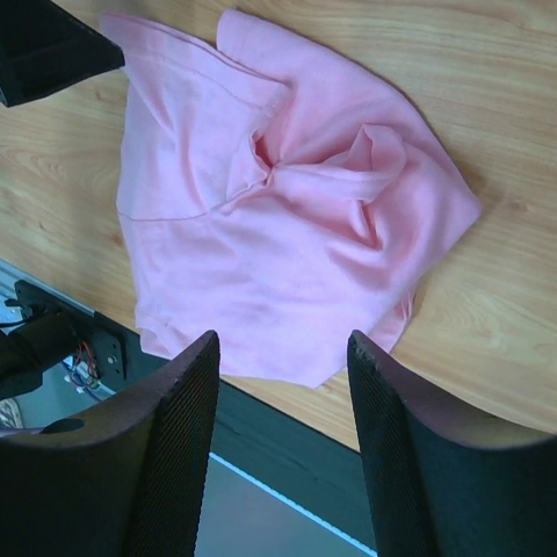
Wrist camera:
Going 0.08 metres along the direction the fingers point: short of the pink cloth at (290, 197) still? (Y/N)
=> Y
